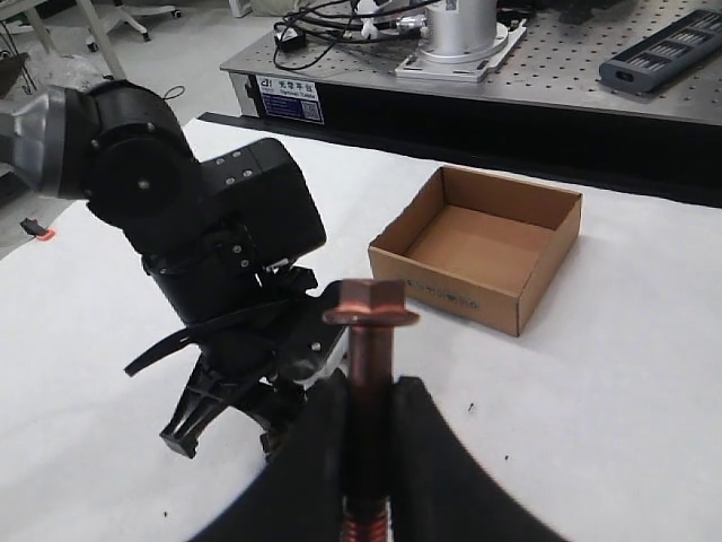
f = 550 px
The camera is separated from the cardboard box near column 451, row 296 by 483 mm.
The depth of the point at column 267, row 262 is 321 mm.
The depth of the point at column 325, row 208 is 668 mm.
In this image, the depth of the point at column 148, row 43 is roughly 3356 mm.
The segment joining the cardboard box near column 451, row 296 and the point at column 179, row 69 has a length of 2903 mm.
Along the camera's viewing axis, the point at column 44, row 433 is 494 mm out.
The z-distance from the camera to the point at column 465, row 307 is 483 mm.
